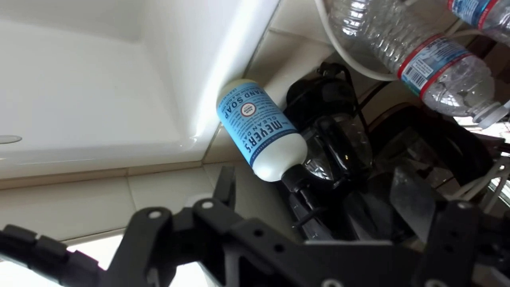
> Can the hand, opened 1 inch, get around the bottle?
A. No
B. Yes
A
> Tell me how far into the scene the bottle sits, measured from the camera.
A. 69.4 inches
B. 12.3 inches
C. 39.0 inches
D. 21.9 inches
B
